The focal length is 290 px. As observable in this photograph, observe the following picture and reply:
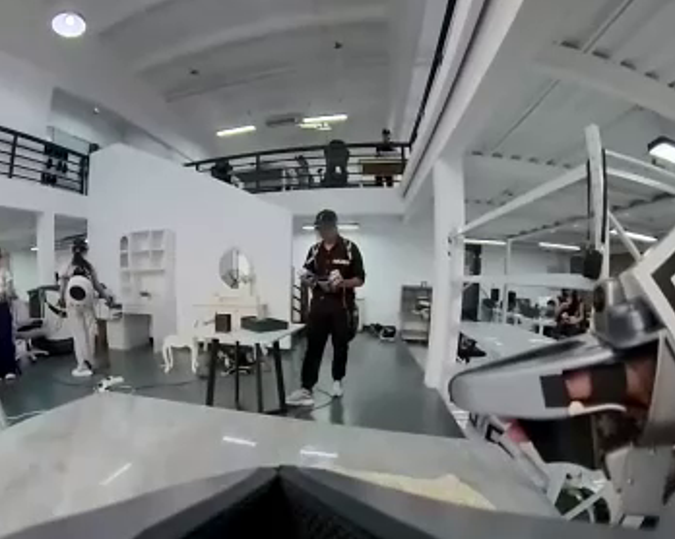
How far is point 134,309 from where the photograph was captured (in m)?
3.652

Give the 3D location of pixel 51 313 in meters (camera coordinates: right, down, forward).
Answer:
(-3.970, 0.446, 2.868)

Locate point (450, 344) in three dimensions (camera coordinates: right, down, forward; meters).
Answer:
(1.139, 0.702, 2.826)

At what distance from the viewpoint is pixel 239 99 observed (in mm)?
6965

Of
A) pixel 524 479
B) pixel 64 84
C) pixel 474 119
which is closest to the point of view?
pixel 524 479

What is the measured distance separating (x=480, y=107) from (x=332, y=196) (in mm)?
3528

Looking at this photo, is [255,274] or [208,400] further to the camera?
[255,274]

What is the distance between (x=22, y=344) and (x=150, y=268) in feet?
7.405

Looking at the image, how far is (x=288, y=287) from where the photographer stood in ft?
13.154

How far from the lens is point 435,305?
2.958m

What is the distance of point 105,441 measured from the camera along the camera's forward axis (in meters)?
0.430

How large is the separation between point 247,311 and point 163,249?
5.357 ft

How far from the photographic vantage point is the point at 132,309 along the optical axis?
3648mm

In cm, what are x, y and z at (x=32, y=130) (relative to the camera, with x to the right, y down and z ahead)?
(-478.6, -265.0, 312.8)

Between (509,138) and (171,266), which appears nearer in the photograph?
(509,138)

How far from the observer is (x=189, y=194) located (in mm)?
4040

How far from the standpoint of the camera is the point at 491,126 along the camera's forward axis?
276.7 centimetres

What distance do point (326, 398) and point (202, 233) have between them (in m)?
2.963

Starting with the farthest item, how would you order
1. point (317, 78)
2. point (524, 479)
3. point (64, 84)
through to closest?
point (317, 78) > point (64, 84) > point (524, 479)

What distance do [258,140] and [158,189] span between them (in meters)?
4.981

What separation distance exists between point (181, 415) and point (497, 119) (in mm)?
3297

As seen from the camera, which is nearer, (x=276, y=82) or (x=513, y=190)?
(x=513, y=190)

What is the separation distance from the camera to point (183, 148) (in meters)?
7.210
